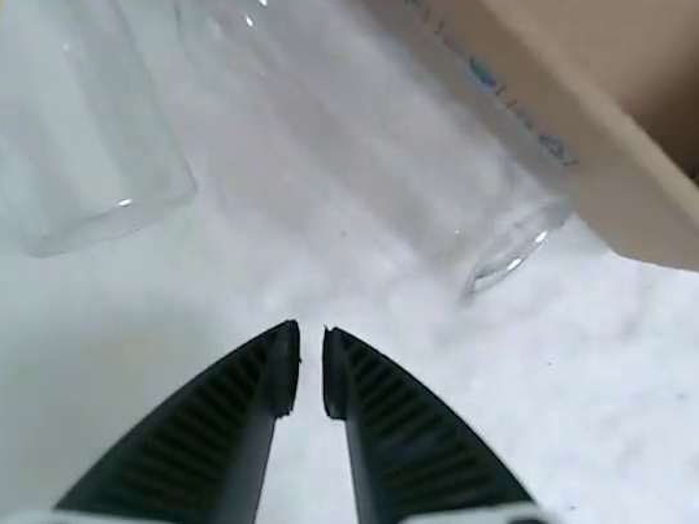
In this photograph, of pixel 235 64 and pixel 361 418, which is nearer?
pixel 361 418

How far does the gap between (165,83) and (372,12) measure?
0.199 feet

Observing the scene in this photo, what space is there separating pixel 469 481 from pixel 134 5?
0.499 feet

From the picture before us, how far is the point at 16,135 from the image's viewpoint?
16.7cm

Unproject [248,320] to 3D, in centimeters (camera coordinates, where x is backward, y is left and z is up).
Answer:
(-16.8, 2.9, -1.7)

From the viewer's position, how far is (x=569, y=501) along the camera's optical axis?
169 mm

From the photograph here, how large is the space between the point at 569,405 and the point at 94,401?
137 millimetres

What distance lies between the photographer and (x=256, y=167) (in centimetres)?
16.7

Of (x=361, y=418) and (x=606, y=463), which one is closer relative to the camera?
(x=361, y=418)

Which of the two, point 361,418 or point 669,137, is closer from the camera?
point 361,418

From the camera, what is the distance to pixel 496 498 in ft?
0.279

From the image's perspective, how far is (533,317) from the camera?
0.552ft

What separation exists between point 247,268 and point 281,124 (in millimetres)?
42

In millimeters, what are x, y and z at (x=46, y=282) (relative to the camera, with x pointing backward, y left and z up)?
(-168, 87, -6)

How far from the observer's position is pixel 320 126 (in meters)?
0.166

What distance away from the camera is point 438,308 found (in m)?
0.168

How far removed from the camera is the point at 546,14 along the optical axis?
16.4 centimetres

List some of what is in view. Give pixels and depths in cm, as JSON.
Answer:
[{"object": "outer bottle", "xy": [83, 139], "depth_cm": 16.7}, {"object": "inner bottle", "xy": [395, 139], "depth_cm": 16.6}]
